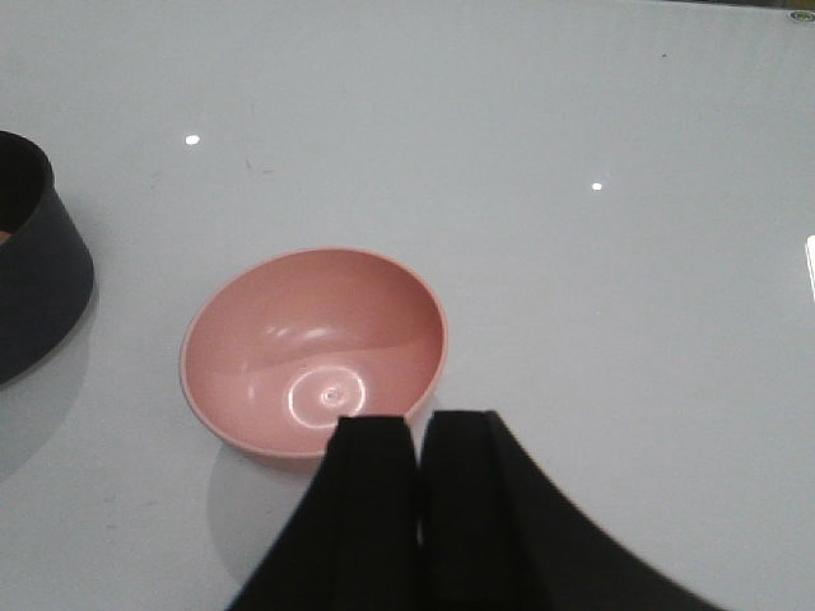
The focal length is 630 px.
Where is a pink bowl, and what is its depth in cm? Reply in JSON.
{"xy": [318, 336], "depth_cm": 37.2}
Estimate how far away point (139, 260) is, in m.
0.451
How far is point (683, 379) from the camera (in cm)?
36.5
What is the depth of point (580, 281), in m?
0.422
